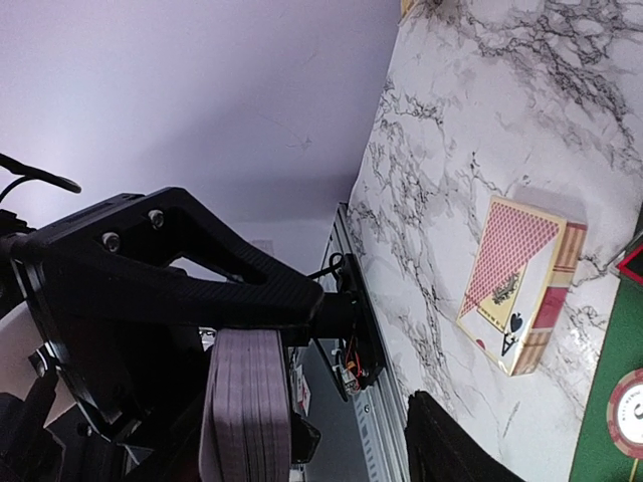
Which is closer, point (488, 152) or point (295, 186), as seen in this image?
point (488, 152)

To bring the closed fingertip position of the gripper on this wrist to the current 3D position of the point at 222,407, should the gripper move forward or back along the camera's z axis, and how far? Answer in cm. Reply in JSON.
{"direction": "back", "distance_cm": 3.3}

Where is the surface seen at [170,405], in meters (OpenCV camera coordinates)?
(-0.064, 0.074, 0.133)

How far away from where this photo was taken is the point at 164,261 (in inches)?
4.52

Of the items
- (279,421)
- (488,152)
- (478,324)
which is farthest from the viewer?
(488,152)

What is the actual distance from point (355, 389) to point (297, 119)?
388 mm

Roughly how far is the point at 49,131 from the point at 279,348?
1.958ft

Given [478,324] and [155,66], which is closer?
[478,324]

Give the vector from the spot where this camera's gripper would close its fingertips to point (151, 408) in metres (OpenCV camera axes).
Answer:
(-0.074, 0.024, 0.037)

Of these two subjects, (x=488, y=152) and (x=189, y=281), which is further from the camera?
(x=488, y=152)

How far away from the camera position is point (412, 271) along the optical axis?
1.085 ft

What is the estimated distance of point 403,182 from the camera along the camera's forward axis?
371 millimetres

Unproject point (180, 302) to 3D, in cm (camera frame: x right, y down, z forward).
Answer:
(-3.3, 1.6, 8.1)

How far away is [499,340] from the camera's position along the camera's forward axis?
0.17m

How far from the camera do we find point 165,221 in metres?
0.11

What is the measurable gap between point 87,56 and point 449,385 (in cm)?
59.6

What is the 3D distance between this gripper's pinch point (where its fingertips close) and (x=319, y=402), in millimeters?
568

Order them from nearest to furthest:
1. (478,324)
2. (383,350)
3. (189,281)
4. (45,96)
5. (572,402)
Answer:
1. (189,281)
2. (572,402)
3. (478,324)
4. (383,350)
5. (45,96)

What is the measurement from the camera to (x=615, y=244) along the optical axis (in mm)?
122

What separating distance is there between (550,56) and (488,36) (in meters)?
0.08

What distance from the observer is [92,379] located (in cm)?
9.9

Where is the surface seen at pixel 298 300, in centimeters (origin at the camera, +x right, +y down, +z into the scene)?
(-0.4, 1.6, 8.7)

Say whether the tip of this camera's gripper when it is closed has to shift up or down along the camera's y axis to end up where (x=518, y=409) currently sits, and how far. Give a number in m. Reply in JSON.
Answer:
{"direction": "down", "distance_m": 0.052}

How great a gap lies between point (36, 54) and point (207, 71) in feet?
0.94

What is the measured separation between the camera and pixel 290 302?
8.5cm

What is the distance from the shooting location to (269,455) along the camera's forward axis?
63mm

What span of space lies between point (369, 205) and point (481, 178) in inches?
9.33
